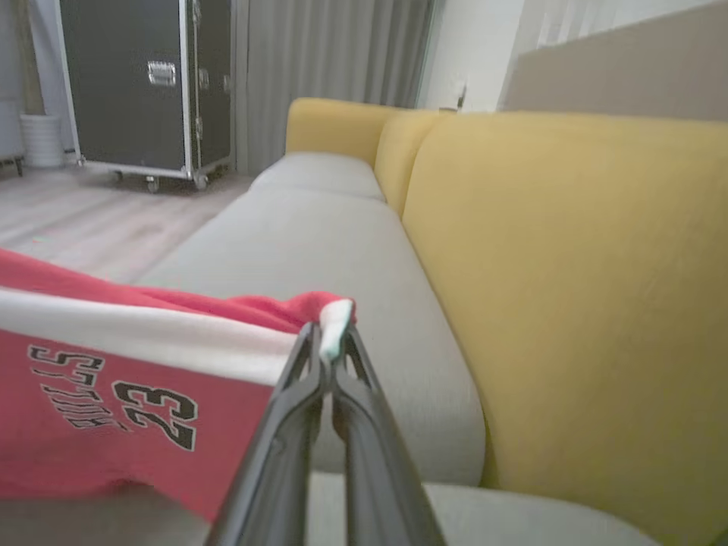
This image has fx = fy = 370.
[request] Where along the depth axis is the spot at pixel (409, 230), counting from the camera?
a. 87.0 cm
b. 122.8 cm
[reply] b
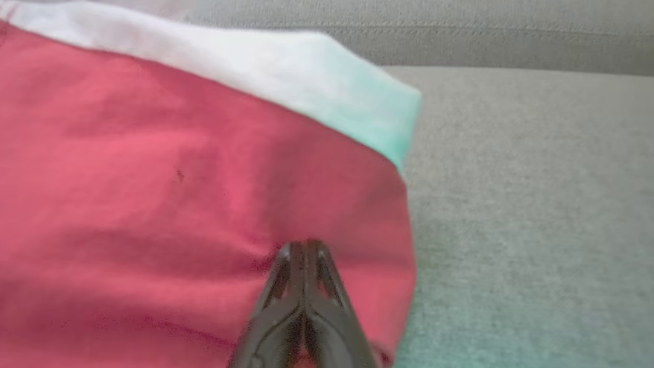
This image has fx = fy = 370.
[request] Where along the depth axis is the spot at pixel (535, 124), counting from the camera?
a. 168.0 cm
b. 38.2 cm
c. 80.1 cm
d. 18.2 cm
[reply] d
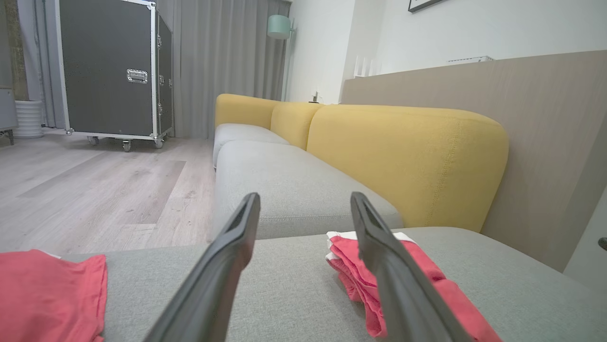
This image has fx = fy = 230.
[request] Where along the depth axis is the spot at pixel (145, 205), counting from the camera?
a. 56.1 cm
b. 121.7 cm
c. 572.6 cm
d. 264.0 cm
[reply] b
